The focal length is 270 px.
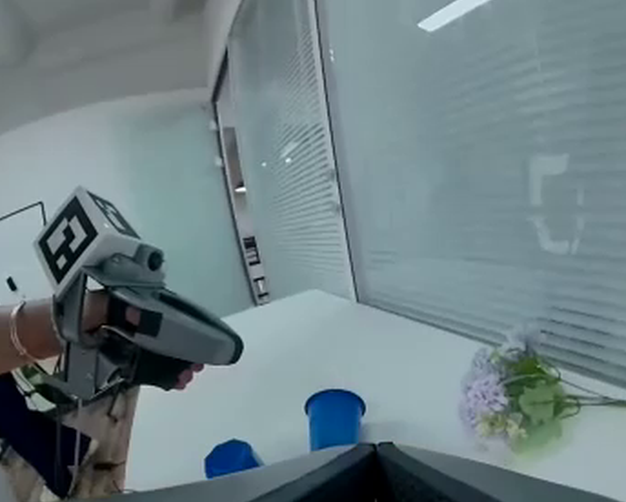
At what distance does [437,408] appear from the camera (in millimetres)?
289

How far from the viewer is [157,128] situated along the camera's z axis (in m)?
2.27

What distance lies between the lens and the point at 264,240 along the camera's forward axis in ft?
5.28

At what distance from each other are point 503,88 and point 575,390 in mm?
436

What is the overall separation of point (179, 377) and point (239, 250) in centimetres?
237.2

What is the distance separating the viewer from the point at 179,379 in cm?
22.8

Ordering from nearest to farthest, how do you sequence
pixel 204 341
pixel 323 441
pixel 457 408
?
pixel 204 341 → pixel 323 441 → pixel 457 408

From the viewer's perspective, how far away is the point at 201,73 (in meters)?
2.40

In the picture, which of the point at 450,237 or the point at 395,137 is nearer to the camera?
the point at 450,237

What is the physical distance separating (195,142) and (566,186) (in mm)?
2662

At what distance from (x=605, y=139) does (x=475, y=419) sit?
0.36 metres

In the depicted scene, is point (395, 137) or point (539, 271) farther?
point (395, 137)

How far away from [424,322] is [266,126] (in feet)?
3.58

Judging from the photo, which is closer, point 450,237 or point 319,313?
point 450,237

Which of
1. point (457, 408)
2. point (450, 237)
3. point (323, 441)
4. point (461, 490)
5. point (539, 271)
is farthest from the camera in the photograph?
point (450, 237)

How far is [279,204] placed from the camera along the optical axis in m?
1.26

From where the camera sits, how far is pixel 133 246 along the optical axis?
24.0 cm

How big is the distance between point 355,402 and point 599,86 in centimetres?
48.0

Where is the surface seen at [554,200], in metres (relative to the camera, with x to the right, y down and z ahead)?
(0.310, -0.083, 0.280)

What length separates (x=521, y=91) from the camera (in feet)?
0.97

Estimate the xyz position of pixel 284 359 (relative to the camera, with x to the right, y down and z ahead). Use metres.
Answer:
(-0.063, 0.216, 0.539)

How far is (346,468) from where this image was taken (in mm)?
77

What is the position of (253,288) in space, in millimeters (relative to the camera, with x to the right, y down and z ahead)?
(-545, 330, 2559)
